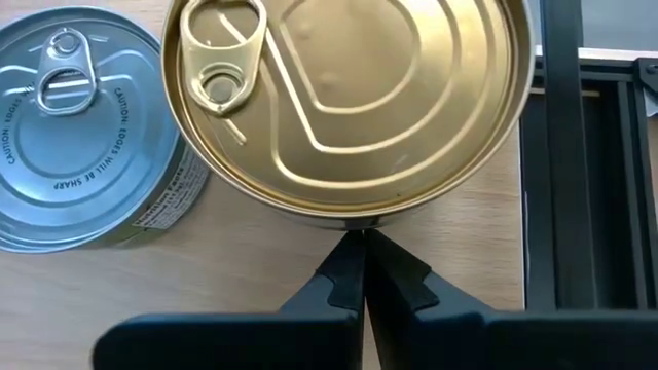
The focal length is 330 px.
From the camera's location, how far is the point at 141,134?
12.0 cm

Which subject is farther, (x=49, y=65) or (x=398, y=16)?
(x=49, y=65)

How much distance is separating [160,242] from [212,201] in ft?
0.093

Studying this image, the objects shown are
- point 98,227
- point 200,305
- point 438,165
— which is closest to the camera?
point 438,165

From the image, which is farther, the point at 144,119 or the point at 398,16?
the point at 144,119

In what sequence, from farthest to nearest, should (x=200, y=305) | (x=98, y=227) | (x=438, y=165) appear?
(x=200, y=305)
(x=98, y=227)
(x=438, y=165)

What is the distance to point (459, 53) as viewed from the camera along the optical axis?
8.6cm

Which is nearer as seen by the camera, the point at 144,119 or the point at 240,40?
the point at 240,40

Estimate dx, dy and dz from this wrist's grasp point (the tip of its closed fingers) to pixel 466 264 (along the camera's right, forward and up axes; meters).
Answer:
(0.045, 0.030, -0.014)

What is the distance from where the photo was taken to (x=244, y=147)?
0.288 feet

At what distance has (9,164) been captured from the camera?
0.396 feet

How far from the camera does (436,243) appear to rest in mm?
141

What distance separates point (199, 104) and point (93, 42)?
82mm

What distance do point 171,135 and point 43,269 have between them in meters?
0.097

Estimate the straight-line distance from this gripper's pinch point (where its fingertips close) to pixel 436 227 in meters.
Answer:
0.047

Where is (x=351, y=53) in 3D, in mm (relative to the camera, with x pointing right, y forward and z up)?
(5, 88, 35)

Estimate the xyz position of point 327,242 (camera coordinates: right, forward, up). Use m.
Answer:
(-0.002, 0.143, -0.024)

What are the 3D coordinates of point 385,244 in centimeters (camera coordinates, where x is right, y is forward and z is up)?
(1.4, 9.0, -1.6)

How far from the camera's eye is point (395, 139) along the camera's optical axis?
0.276 ft

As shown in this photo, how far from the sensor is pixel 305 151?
87 millimetres

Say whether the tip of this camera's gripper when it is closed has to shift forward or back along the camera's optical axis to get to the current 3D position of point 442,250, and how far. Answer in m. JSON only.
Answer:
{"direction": "forward", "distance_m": 0.031}

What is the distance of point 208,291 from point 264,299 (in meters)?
0.025

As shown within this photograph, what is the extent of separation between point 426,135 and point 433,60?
0.80 inches

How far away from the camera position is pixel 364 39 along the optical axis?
0.088m

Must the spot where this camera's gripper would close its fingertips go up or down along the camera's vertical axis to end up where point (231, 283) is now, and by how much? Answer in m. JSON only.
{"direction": "down", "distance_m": 0.023}

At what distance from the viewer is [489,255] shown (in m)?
0.139

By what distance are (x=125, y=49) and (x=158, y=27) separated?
0.072 metres
